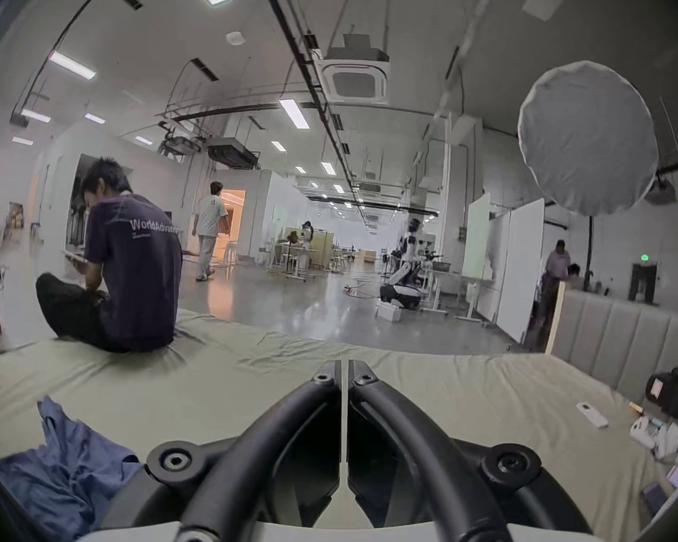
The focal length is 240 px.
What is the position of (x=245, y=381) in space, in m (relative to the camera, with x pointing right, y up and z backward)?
(-0.248, -0.297, -0.571)

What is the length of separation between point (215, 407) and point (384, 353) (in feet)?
1.900

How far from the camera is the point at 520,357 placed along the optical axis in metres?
0.741

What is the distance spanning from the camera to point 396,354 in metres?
0.822

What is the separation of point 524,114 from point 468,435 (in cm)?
138.2

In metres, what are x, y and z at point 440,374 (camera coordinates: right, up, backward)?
(0.320, -0.335, -0.681)

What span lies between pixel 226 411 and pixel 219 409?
0.057 ft

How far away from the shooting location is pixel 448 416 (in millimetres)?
477

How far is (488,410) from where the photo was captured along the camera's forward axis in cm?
47.8

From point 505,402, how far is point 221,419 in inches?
27.92

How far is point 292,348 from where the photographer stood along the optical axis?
0.819 m

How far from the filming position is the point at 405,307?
3.468 metres

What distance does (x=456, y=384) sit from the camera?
0.616 m

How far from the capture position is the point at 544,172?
3.046 ft

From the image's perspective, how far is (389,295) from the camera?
134.89 inches

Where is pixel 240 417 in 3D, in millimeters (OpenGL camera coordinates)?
(-213, -319, -432)
